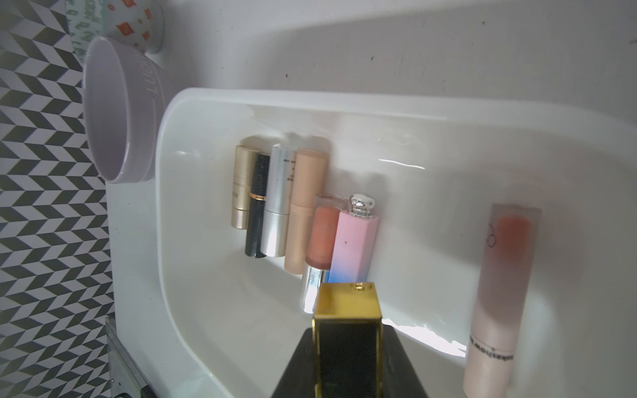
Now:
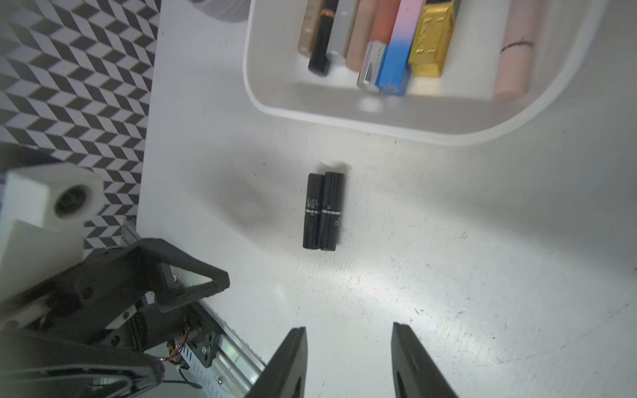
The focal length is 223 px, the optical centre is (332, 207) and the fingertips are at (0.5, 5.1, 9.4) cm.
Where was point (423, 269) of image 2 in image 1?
out of view
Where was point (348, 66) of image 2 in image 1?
[286, 269]
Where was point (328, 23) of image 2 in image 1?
[259, 212]
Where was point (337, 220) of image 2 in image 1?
out of view
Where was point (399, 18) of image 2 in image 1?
[337, 248]
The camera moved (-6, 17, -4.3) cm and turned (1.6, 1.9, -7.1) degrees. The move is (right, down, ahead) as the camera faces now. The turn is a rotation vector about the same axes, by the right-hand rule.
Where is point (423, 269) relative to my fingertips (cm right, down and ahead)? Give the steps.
In image 1: out of view, so can't triangulate
Depth ≈ 19.6 cm
Right of the camera ≈ 8.0 cm
Down from the camera ≈ 5.1 cm
From the fingertips = (right, down, depth) - fingertips = (8.0, 5.1, 19.6) - (0.5, 5.1, 9.4) = (7.5, 0.0, 10.2) cm
Between the fingers? no
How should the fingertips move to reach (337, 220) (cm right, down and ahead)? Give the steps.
In image 1: out of view, so can't triangulate
Depth ≈ 23.0 cm
Right of the camera = (x - centre x) × depth / focal length = (337 - 332) × 23.0 / 223 = 0.5 cm
Down from the camera = (y - centre y) × depth / focal length = (220 - 207) × 23.0 / 223 = 1.3 cm
From the fingertips = (right, down, depth) - fingertips = (0.5, 1.3, 23.0) - (0.5, 5.1, 9.4) = (0.0, -3.8, 13.6) cm
Between the fingers? no
